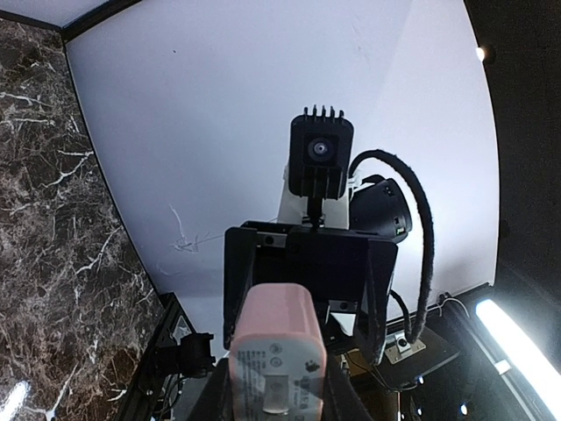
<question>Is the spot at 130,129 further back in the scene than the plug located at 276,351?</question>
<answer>Yep.</answer>
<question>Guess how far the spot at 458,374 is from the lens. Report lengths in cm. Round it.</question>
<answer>Approximately 328 centimetres.</answer>
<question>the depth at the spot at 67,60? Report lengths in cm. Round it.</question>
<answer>Approximately 50 centimetres.</answer>
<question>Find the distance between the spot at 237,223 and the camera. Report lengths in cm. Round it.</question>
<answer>Maybe 70 centimetres.</answer>
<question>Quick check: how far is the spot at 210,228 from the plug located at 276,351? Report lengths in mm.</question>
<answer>641 millimetres or so.</answer>
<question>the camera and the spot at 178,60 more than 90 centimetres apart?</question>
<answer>Nope.</answer>
